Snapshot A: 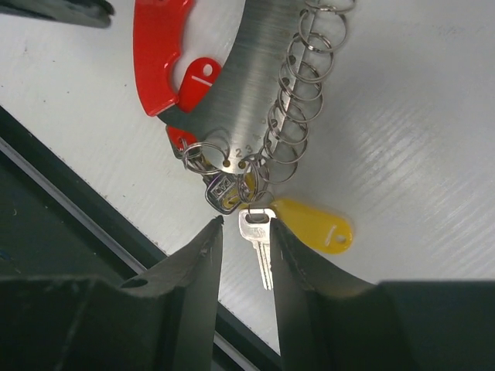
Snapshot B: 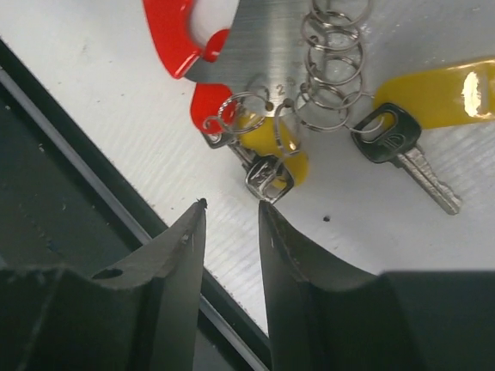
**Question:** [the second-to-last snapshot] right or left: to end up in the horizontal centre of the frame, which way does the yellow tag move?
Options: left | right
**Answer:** left

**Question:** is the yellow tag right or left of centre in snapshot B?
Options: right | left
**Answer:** right

